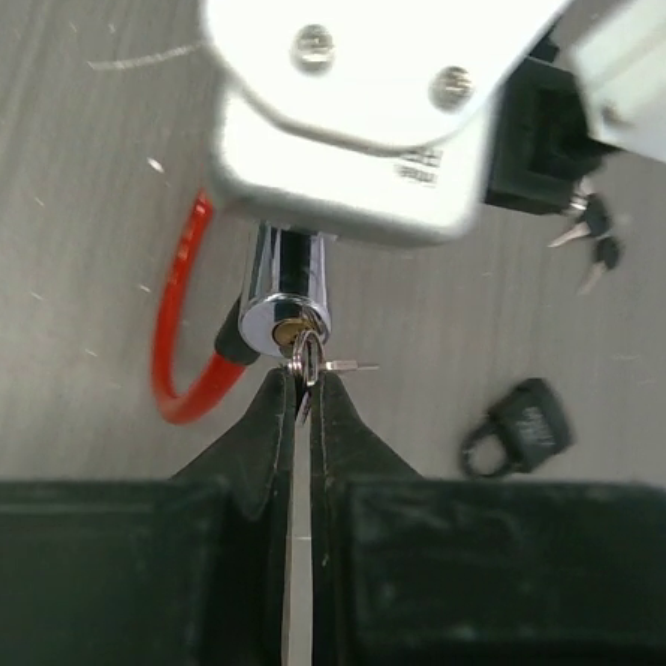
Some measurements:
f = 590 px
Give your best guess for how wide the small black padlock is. approximately 5.5cm
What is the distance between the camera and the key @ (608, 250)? approximately 50.4cm
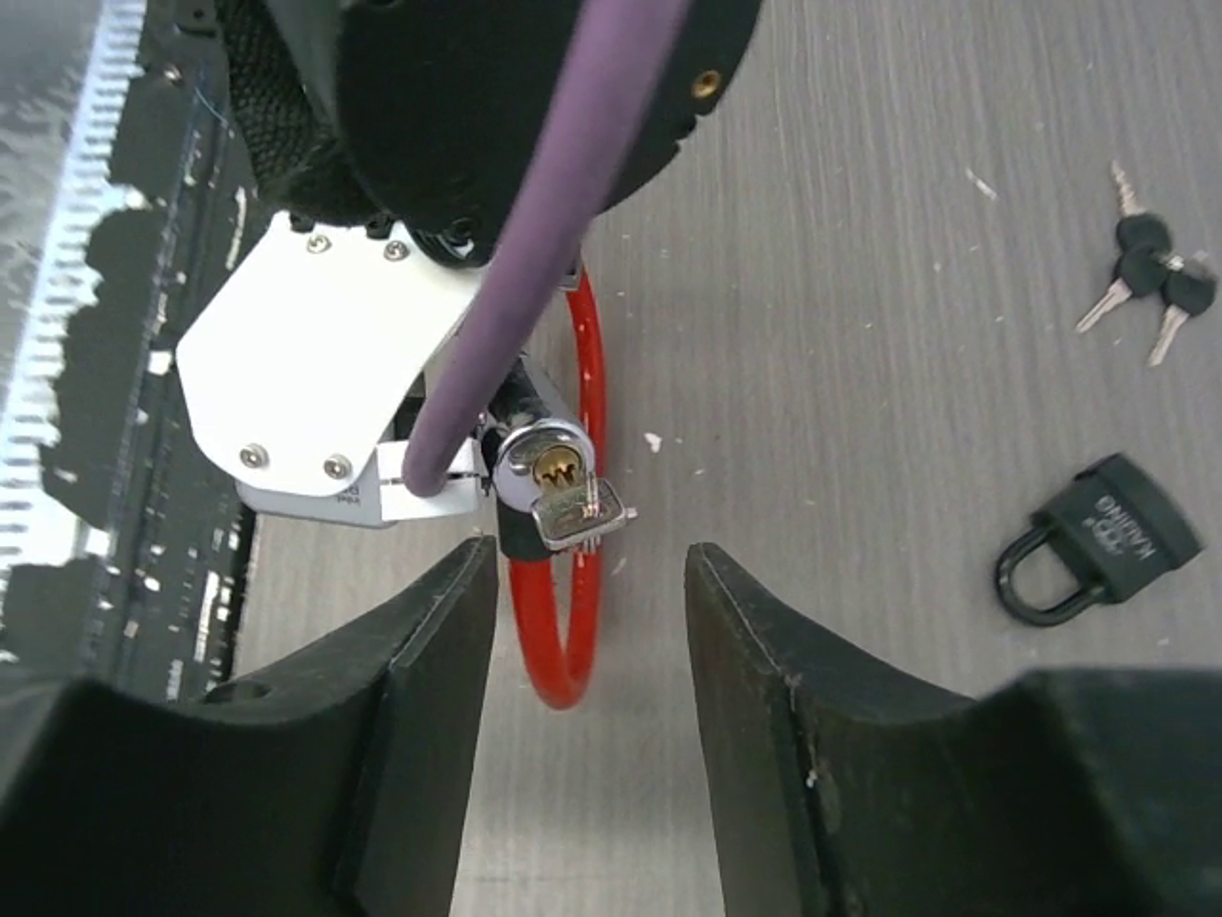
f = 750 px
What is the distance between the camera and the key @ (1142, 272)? approximately 39.5cm
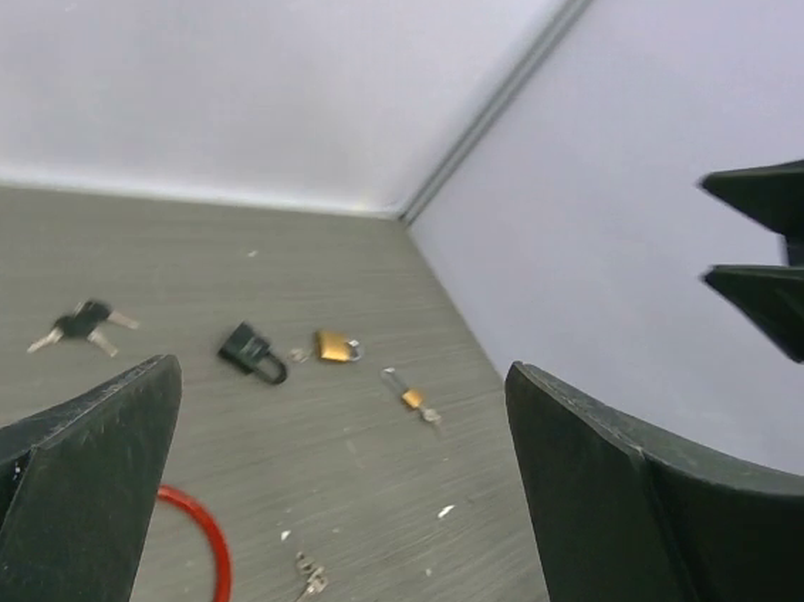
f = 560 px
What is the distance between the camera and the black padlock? approximately 68.8cm
